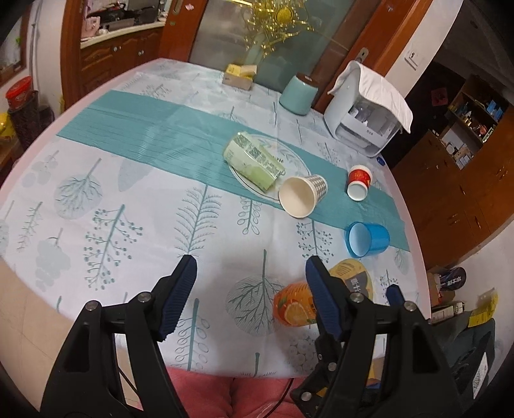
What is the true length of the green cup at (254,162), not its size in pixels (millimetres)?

roughly 135 millimetres

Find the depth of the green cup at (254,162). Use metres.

roughly 0.424 metres

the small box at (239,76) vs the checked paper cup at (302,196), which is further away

the small box

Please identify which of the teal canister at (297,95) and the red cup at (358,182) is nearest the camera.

the red cup

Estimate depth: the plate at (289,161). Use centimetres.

roughly 58.9 centimetres

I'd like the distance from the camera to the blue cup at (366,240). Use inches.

roughly 16.8 inches

